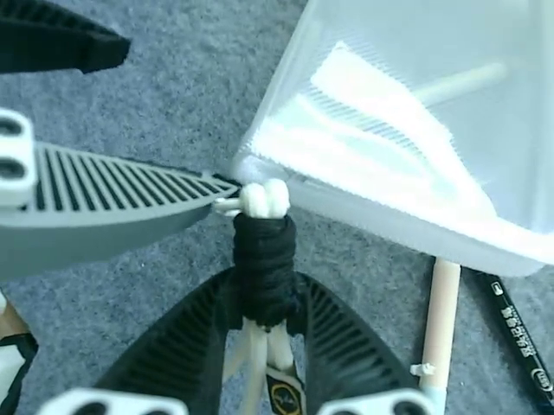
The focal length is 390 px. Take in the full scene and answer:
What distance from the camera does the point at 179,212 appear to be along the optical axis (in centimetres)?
9.9

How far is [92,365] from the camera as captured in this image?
18.0 centimetres

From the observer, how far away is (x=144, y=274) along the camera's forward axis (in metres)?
0.188

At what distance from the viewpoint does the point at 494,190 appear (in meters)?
0.200

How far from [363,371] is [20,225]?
0.074 m

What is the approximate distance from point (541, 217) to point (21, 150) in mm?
214

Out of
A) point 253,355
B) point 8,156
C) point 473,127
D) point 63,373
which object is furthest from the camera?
point 473,127

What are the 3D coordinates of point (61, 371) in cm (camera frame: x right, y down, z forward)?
(-10.3, 7.5, 17.8)

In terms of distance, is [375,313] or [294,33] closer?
[375,313]

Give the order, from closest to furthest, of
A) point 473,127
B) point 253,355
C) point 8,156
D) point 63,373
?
point 8,156, point 253,355, point 63,373, point 473,127

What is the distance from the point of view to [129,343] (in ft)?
0.597

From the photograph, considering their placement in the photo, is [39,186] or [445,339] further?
[445,339]

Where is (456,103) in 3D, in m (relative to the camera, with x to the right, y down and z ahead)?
(0.091, -0.056, 0.210)

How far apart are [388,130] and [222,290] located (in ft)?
0.433

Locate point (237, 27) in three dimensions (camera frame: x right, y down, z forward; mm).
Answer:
(-27, -99, 214)

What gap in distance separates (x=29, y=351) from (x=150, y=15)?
0.587ft

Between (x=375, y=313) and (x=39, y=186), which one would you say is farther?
(x=375, y=313)

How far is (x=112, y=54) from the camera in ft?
0.424

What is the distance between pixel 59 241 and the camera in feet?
0.252

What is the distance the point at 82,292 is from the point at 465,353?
0.604 ft

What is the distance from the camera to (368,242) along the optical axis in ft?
0.639

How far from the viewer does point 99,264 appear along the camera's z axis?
7.37 inches

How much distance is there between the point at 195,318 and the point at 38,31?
3.48 inches
